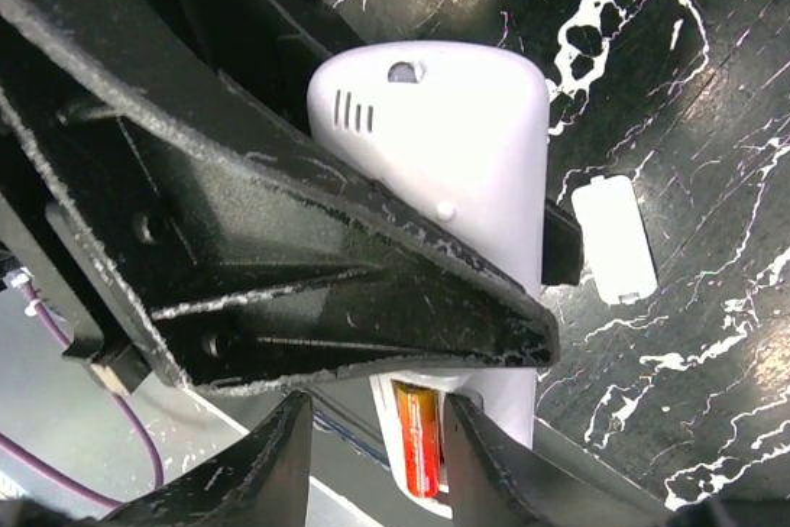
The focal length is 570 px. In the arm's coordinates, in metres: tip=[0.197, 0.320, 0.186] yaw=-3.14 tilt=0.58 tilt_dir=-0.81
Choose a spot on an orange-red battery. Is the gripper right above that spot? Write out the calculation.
Orange-red battery: at (418, 403)
Going straight down, the gripper lands at: (382, 404)
Gap right in the picture ≈ 0.011 m
Gap up in the picture ≈ 0.004 m
Picture right, in the arm's axes = (cos(yaw), sin(yaw)) = (cos(-3.14), sin(-3.14)) = (-1.000, -0.002)
Picture up, in the arm's axes = (-sin(yaw), cos(yaw)) = (0.002, -1.000)
Move = gap right * picture right + gap up * picture up = 0.011 * (-1.000, -0.002) + 0.004 * (0.002, -1.000) = (-0.011, -0.004) m
Target = tip + move = (0.197, 0.320) + (-0.011, -0.004) = (0.186, 0.316) m
Length of the move = sqrt((-0.011)^2 + (-0.004)^2) = 0.012 m
Lined up (within 0.02 m)? 0.012 < 0.02, so yes
